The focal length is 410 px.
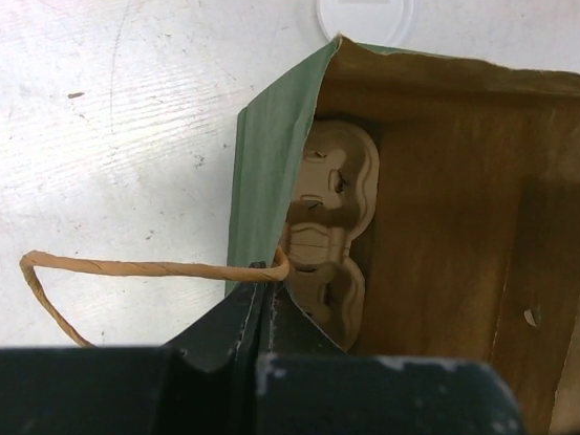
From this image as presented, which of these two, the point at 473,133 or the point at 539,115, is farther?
the point at 473,133

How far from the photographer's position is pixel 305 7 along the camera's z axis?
369mm

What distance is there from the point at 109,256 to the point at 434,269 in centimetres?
27.1

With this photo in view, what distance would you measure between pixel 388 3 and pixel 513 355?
0.316 meters

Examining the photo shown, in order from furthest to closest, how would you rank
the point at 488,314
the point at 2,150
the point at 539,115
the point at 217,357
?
the point at 2,150 > the point at 488,314 > the point at 539,115 > the point at 217,357

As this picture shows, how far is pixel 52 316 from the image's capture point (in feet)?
1.141

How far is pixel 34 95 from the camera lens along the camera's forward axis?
0.325 meters

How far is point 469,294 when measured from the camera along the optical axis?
8.72 inches

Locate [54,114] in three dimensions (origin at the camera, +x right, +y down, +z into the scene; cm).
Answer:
(-19.2, -8.4, 33.1)

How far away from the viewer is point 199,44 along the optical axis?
351mm

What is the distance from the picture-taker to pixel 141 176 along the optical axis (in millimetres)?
356

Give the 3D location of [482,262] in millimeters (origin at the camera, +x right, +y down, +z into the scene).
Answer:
(100, 24, 215)

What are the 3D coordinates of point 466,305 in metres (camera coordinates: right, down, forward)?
(0.095, 0.048, 0.223)

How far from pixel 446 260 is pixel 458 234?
0.017 meters

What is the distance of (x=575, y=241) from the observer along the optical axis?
0.173m

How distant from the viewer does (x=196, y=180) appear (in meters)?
0.369

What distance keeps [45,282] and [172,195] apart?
0.435ft

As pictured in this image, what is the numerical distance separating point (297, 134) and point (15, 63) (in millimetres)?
292

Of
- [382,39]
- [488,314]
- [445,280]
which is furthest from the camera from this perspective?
[382,39]

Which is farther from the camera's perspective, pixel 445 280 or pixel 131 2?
pixel 131 2

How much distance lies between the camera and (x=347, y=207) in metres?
0.311

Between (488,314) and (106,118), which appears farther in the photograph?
(106,118)

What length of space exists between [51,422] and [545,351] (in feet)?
0.679
